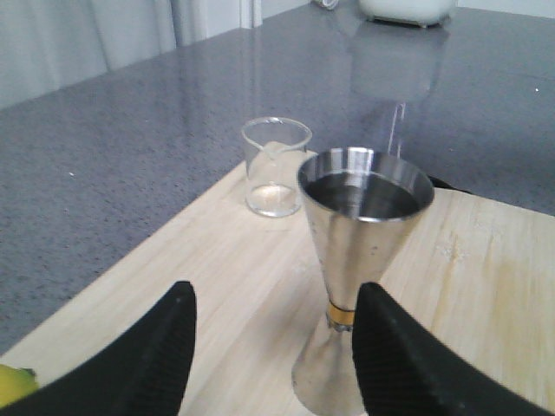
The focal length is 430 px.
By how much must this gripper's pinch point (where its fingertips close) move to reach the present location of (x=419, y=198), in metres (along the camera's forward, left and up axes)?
(0.036, -0.050, 0.030)

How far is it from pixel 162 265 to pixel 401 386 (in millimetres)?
220

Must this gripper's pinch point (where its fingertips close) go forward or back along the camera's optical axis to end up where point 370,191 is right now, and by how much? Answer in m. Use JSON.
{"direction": "forward", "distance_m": 0.049}

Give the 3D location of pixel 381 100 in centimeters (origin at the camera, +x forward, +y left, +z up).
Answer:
(58.5, -14.2, 12.2)

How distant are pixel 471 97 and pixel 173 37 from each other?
0.490 metres

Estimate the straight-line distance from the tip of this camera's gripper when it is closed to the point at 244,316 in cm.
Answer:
13.7

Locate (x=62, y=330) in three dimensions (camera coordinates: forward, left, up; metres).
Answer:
(0.232, 0.116, -0.075)

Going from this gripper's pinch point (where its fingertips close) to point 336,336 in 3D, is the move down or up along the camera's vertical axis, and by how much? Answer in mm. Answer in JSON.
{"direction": "down", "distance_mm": 31}

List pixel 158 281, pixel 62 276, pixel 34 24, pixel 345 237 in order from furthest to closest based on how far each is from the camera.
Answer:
pixel 34 24 → pixel 62 276 → pixel 158 281 → pixel 345 237

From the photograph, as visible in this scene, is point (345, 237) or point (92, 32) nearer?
point (345, 237)

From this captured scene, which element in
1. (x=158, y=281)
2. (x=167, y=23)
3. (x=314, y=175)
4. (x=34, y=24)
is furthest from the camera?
(x=167, y=23)

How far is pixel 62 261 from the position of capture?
0.303 metres

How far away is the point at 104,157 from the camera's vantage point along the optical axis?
16.85 inches

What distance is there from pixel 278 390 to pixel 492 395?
158 millimetres

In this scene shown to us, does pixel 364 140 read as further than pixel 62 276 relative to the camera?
Yes

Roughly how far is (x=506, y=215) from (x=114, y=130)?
1.306 ft

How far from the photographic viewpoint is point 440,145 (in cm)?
47.9

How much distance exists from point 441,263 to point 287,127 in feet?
0.477

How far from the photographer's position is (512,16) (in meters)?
1.081

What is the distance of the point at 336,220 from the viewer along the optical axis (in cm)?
14.3

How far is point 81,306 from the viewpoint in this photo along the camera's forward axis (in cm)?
24.6

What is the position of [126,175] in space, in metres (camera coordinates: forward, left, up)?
(0.402, 0.142, 0.014)

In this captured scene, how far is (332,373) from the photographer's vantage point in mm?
197

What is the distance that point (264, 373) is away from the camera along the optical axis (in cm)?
21.6

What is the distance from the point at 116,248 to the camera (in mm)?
317

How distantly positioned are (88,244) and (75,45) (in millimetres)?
370

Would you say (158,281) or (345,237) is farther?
(158,281)
